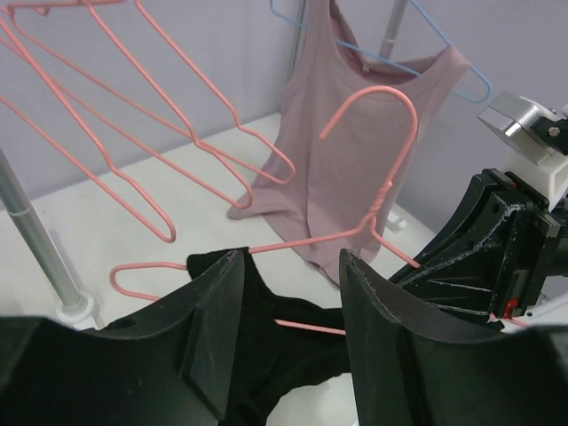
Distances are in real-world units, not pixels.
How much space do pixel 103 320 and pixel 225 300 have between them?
1.830 feet

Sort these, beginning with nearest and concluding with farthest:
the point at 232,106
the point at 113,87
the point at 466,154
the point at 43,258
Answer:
the point at 43,258, the point at 113,87, the point at 466,154, the point at 232,106

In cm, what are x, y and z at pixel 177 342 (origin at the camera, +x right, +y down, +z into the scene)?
(-2.1, 2.5, 6.6)

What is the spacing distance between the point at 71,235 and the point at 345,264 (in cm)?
68.8

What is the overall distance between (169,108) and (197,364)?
81.0cm

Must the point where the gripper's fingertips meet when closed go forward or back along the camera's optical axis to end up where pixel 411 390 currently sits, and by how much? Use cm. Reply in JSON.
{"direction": "back", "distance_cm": 8.9}

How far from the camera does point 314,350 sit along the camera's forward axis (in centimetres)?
33.4

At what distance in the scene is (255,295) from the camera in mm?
294

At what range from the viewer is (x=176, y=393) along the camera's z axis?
6.7cm

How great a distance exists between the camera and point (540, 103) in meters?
0.585

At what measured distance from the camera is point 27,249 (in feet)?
2.054

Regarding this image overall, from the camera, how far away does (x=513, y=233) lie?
0.235m

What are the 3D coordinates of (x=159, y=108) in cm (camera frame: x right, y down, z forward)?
(-29.3, -23.7, 78.1)

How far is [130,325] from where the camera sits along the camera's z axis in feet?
0.227

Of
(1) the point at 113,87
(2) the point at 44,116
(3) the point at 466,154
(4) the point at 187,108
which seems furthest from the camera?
(4) the point at 187,108

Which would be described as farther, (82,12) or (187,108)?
(187,108)

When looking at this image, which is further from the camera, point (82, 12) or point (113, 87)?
point (113, 87)

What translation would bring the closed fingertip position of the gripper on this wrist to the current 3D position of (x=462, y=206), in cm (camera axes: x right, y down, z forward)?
(13.8, -2.5, 12.5)

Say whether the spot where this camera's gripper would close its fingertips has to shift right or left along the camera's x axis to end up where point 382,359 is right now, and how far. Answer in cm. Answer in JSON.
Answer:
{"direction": "right", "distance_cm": 2.0}

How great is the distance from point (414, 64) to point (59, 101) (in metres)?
0.623

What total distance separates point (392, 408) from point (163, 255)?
64.7 centimetres

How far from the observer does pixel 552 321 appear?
0.458 m

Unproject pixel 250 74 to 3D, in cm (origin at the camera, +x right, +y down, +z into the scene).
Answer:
(-9.8, -36.2, 89.8)

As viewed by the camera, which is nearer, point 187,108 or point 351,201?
point 351,201

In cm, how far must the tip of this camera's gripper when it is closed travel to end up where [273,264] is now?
54.6

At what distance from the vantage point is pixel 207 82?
811 millimetres

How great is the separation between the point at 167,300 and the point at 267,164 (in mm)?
696
